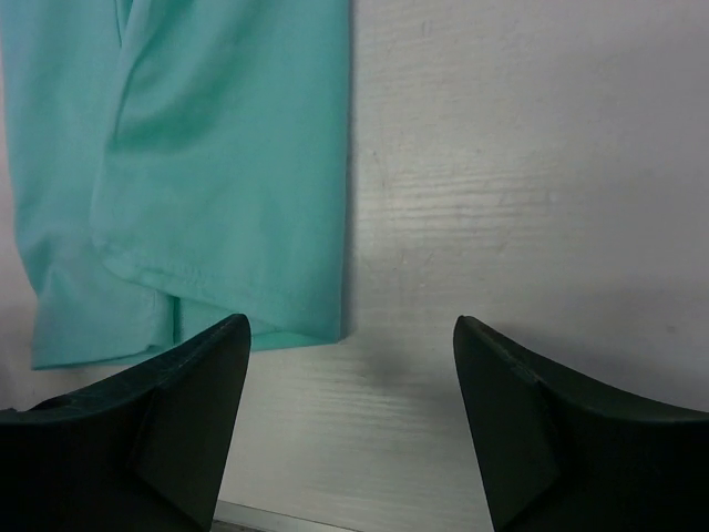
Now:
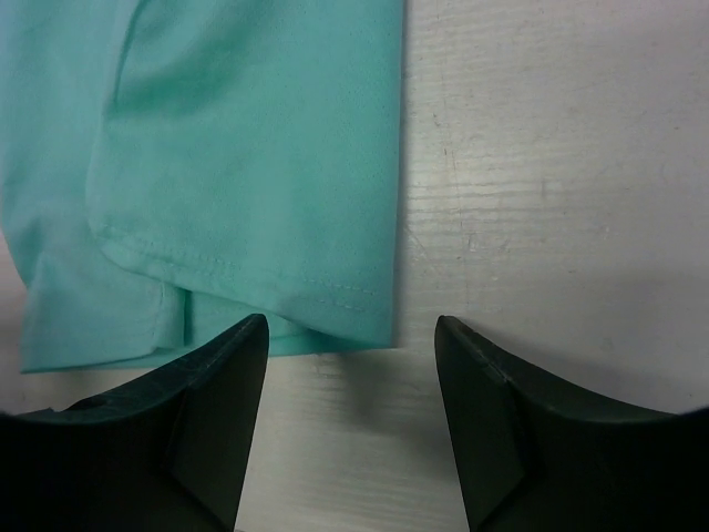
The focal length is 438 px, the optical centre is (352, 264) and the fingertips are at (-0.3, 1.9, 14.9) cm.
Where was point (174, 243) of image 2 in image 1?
[164, 257]
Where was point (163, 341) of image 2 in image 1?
[155, 340]
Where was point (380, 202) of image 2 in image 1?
[331, 223]
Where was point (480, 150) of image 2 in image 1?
[410, 181]
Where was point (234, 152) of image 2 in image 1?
[213, 182]
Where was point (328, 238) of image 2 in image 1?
[289, 253]
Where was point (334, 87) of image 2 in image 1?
[294, 129]
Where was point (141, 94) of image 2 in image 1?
[136, 134]
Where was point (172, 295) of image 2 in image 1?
[163, 301]
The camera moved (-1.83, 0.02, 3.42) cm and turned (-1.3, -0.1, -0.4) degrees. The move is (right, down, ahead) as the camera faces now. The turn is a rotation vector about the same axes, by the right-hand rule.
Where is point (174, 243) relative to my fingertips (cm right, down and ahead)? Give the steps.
In image 1: (164, 257)
Lens distortion: small
Corrected for the turn = (164, 257) rotated by (1.3, 0.1, 0.4) degrees = (165, 246)
Disparity in x = 165 - 174 = -9 px, too small to triangulate
Depth by eye: about 18.5 cm
Right of the camera = (x - centre x) * depth / focal length = (174 - 352) * 18.5 / 438 = -7.5 cm
Down from the camera = (y - centre y) * depth / focal length = (243 - 264) * 18.5 / 438 = -0.9 cm
From the fingertips = (right, down, depth) - fingertips = (-7.5, -0.9, 18.5) - (-0.3, 1.9, 14.9) = (-7.2, -2.8, 3.6) cm
Between the fingers? no
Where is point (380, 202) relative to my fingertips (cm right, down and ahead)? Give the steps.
In image 1: (331, 223)
Lens distortion: small
Corrected for the turn = (331, 223) rotated by (1.3, 0.1, 0.4) degrees = (332, 213)
Disparity in x = 332 - 380 = -48 px
Pixels from centre = 332 - 352 = -20 px
Depth = (focal length * move right - pixels from centre * move ahead) / disparity = (438 * (-1.83) - (-20) * 3.42) / (-48) = (-801.54 - (-68.4)) / (-48) = -733.14 / (-48) = 15.3 cm
Right of the camera = (x - centre x) * depth / focal length = (380 - 352) * 15.3 / 438 = 1.0 cm
Down from the camera = (y - centre y) * depth / focal length = (202 - 264) * 15.3 / 438 = -2.2 cm
From the fingertips = (right, down, depth) - fingertips = (1.0, -2.2, 15.3) - (-0.3, 1.9, 14.9) = (1.3, -4.1, 0.4) cm
Between the fingers? no
